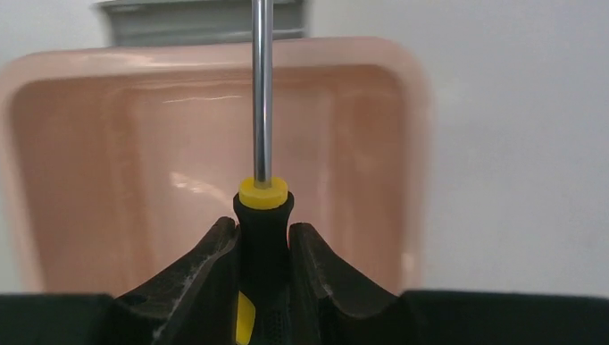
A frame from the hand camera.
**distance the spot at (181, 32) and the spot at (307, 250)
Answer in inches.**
10.0in

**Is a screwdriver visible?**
yes

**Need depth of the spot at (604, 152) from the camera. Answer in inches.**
14.3in

